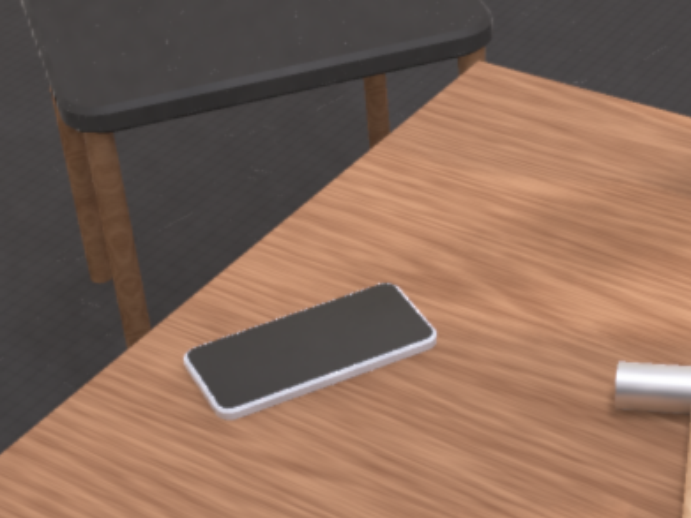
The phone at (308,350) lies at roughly 103.1 cm from the camera.
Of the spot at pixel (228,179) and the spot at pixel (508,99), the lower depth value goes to the spot at pixel (508,99).
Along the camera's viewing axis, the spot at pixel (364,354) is 102.4 cm out.
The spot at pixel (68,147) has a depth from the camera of 210.1 cm.
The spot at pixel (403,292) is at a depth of 108.4 cm.
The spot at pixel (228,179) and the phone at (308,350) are 137.7 cm apart.
